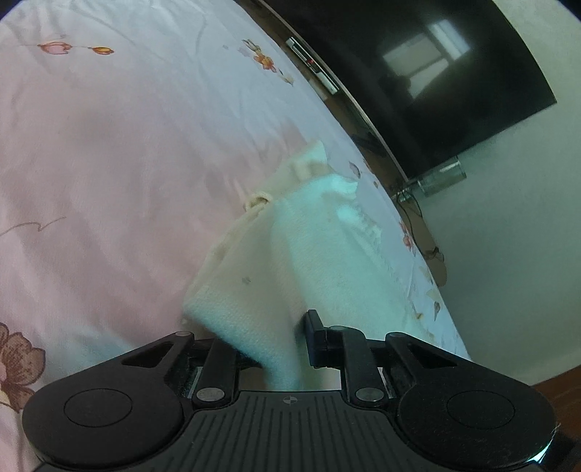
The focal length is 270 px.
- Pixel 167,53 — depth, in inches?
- Somewhere near 5.6 in.
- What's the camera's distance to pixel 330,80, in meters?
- It's roughly 0.766 m from the lens.
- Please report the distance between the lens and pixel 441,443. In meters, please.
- Roughly 0.039 m.
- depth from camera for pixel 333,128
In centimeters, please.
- That's 35.1 cm.
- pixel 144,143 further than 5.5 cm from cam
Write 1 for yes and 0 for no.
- 1
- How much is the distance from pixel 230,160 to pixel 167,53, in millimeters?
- My estimate is 103 mm.
